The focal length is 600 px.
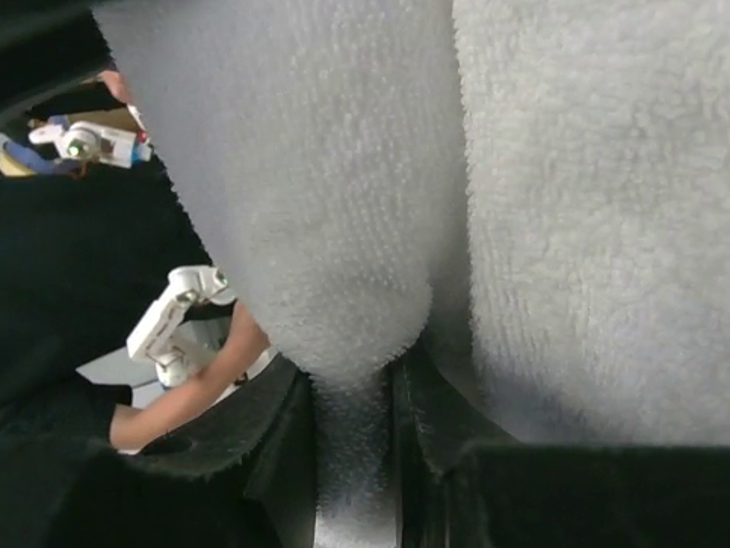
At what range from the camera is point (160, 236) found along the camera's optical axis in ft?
3.436

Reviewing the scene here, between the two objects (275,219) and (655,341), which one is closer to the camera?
(655,341)

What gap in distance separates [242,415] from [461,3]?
72 millimetres

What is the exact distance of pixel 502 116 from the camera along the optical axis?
0.311ft

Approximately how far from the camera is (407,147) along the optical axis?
0.100 meters

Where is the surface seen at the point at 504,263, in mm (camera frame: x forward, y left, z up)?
(105, -25, 2)

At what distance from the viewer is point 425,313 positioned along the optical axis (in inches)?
4.56

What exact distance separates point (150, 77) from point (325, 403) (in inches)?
2.60

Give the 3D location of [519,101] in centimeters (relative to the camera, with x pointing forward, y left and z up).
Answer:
(9.0, -2.4, 2.7)

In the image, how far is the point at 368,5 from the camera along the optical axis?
0.090m

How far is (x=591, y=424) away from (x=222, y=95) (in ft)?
0.272

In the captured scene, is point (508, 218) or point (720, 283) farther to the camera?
point (508, 218)

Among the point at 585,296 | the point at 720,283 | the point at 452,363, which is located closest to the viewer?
the point at 720,283

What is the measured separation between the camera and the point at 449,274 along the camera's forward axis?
0.115 m

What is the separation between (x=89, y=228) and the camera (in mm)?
1005

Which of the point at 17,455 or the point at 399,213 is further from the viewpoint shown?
the point at 399,213

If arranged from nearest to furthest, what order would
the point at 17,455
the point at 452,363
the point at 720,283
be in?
1. the point at 17,455
2. the point at 720,283
3. the point at 452,363

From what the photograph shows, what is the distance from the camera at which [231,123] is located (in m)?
0.101

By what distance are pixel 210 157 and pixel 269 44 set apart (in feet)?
0.078

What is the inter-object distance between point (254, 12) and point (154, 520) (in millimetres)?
76

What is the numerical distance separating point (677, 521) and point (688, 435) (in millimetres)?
59

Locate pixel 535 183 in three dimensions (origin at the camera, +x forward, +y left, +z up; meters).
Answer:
(0.093, -0.027, 0.014)

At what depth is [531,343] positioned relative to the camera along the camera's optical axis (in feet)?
0.346
